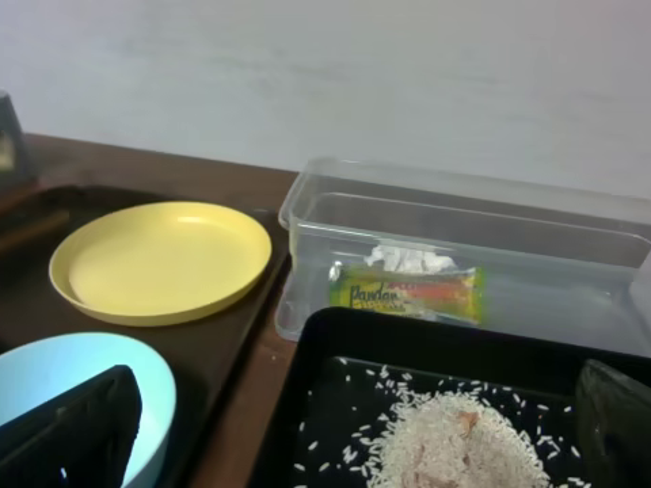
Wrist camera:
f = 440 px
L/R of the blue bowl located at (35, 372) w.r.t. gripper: left
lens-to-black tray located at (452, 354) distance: 306mm
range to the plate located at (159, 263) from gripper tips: 351mm
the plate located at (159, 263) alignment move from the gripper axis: left by 173mm and down by 113mm
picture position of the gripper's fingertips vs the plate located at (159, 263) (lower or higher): lower
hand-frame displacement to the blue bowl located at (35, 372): left by 179mm, down by 100mm and forward by 123mm
